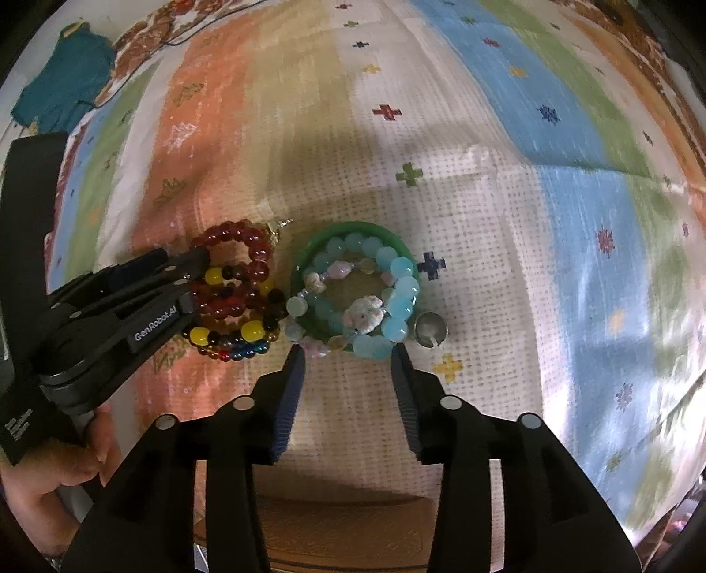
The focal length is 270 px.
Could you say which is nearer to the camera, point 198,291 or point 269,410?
point 269,410

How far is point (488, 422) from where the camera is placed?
0.068 meters

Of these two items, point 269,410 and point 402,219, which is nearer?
point 269,410

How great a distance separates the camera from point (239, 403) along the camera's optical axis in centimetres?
7.4

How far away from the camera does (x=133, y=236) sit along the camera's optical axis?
0.182 metres

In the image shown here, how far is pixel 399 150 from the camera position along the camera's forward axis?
153mm

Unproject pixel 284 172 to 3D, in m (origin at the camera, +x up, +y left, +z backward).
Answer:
(0.077, 0.045, -0.166)

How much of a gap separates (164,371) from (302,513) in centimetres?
13.8

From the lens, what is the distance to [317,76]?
179 millimetres

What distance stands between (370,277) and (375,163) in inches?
2.79

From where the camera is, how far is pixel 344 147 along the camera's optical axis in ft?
0.527

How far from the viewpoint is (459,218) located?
14.4cm

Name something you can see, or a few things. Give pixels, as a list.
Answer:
- light blue bead bracelet (399, 282)
- red bracelet (247, 238)
- pastel stone bracelet (364, 311)
- silver ring (430, 329)
- green bangle (353, 229)

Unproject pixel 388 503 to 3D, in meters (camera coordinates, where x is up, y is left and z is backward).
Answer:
(-0.134, -0.023, -0.129)

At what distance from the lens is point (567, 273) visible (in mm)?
131

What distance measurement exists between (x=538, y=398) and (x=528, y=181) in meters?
0.133

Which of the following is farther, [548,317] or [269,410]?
[548,317]

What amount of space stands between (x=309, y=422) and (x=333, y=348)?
5.0cm
